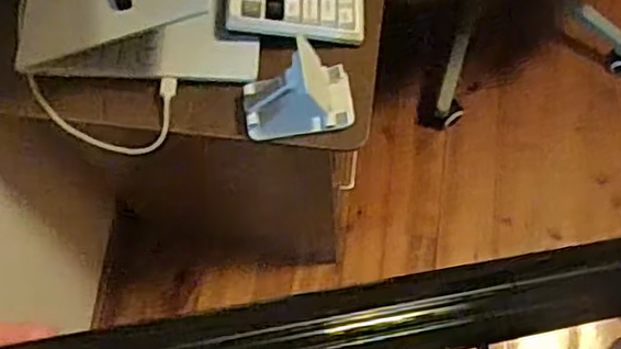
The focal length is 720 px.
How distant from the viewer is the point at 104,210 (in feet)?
4.133

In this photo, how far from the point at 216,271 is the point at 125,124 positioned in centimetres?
62.1

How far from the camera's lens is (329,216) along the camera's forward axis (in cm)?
128.3

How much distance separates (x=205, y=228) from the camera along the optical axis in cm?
129.0

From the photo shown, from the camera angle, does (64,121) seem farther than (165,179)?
No

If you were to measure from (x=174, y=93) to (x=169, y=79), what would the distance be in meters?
0.016

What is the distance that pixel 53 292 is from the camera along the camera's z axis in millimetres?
1112

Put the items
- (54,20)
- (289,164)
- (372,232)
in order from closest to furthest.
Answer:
(54,20) < (289,164) < (372,232)

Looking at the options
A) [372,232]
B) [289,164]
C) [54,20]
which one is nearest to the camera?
[54,20]

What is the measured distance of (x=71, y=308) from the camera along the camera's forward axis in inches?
46.98

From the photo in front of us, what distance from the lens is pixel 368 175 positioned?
1.437 metres

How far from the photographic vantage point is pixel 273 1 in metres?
0.746

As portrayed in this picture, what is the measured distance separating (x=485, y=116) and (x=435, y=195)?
188 mm

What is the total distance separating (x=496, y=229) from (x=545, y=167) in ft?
0.544

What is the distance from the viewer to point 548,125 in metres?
1.454

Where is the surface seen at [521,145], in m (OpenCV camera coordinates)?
(0.425, -0.059, 1.458)

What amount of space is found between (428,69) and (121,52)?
814 millimetres

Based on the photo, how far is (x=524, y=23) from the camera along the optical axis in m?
1.424

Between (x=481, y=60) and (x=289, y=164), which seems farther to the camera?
(x=481, y=60)

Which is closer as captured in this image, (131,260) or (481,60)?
(131,260)

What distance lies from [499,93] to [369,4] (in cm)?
73.9

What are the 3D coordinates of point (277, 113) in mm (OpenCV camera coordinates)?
(-34, -61, 727)

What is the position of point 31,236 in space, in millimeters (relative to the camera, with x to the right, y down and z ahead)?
(-400, 89, 1027)
